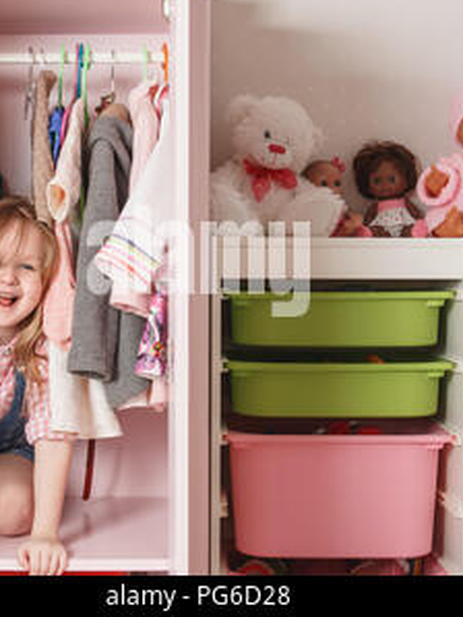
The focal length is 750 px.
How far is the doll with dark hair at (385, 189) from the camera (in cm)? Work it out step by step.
Endpoints: (382, 140), (394, 237)
Physical size ≈ 21.7 cm
Size in the image = √((394 - 382)² + (237 - 140)²) = 98 px
Depth = focal length × physical size / size in the image = 750 × 21.7 / 98 = 166.1 cm
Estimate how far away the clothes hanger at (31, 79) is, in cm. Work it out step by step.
Endpoints: (32, 46), (28, 121)
Physical size ≈ 14.2 cm
Size in the image = √((32 - 28)² + (121 - 46)²) = 75 px
Depth = focal length × physical size / size in the image = 750 × 14.2 / 75 = 142.0 cm
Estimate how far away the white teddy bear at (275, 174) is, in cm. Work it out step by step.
Endpoints: (266, 95), (266, 227)
Physical size ≈ 27.4 cm
Size in the image = 227 - 95 = 132 px
Depth = focal length × physical size / size in the image = 750 × 27.4 / 132 = 155.7 cm
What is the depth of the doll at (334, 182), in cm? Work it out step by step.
Endpoints: (319, 159), (347, 237)
Physical size ≈ 18.4 cm
Size in the image = √((347 - 319)² + (237 - 159)²) = 83 px
Depth = focal length × physical size / size in the image = 750 × 18.4 / 83 = 166.3 cm
